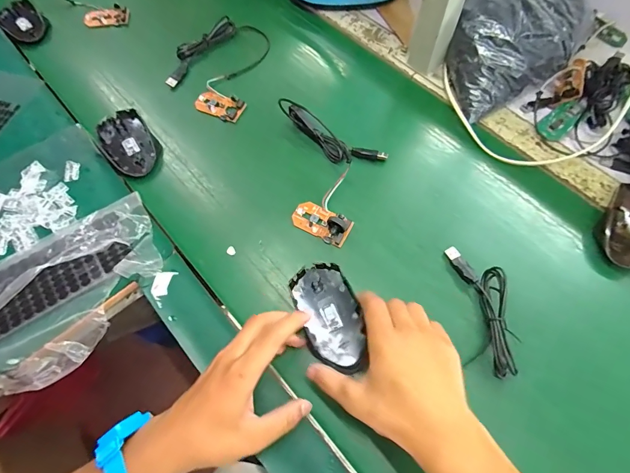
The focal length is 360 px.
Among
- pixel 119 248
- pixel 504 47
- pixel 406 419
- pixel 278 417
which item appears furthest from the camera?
pixel 504 47

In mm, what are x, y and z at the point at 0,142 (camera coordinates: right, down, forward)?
(-415, -123, 480)

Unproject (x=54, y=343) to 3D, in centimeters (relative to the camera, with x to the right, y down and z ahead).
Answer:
(-26.5, 10.9, 37.0)

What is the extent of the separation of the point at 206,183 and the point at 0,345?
0.877 feet

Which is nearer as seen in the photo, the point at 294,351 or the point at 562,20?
the point at 294,351

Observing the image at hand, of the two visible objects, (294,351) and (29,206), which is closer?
(294,351)

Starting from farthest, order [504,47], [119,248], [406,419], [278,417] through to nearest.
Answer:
[504,47]
[119,248]
[278,417]
[406,419]

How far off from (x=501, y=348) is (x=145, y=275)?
36.9 cm

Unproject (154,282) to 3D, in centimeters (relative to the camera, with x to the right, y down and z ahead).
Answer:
(-17.2, 4.9, 38.8)

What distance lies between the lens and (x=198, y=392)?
0.937 ft

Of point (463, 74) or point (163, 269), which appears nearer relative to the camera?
point (163, 269)

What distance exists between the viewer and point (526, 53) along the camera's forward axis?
457 mm

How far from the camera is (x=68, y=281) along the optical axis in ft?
1.28

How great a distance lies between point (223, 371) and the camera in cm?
28.5

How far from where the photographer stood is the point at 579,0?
1.542 ft

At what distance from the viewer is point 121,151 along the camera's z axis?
0.48 metres

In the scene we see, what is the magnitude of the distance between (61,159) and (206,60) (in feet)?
0.83

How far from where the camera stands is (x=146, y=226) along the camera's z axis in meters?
0.42

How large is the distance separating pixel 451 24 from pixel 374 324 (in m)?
0.40

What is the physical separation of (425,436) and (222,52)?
1.907 ft

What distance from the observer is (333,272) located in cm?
39.7

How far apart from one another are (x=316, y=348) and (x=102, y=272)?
0.25 metres

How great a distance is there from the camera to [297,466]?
32.4 centimetres
